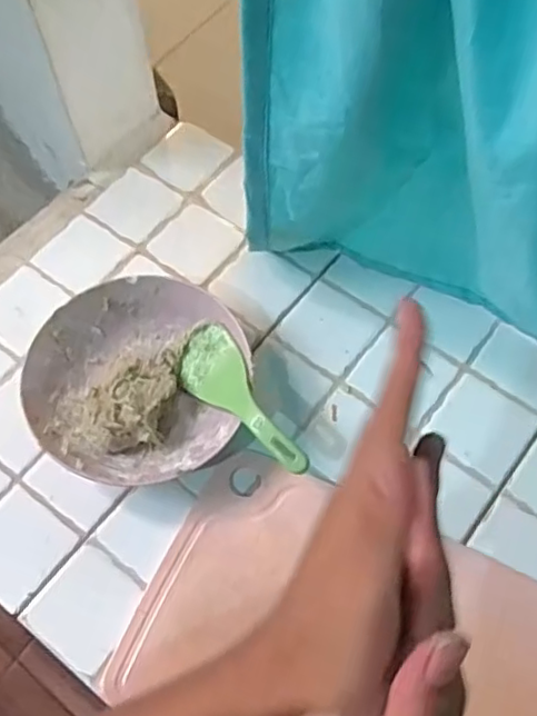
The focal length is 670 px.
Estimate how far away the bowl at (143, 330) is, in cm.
60.4
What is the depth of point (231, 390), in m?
0.557
